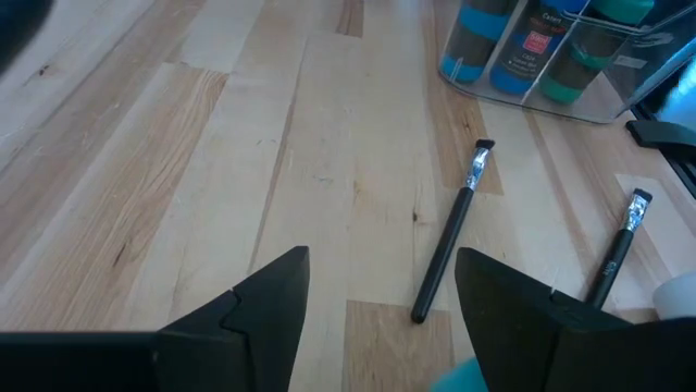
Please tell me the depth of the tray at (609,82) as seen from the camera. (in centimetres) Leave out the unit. 24.8
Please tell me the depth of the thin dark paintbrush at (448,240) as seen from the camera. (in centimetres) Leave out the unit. 17.4
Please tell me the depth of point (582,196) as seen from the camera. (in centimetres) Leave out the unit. 21.7
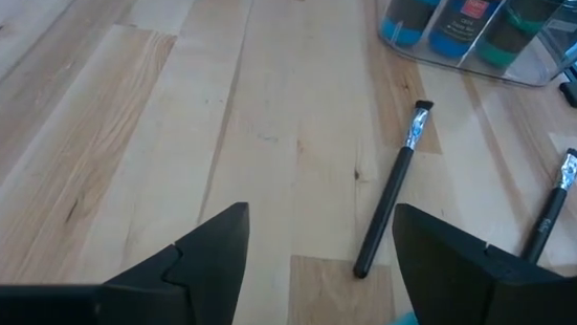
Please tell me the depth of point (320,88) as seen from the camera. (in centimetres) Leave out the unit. 22.4
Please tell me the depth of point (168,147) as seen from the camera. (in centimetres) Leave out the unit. 17.6
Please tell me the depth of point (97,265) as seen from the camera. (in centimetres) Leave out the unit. 13.6
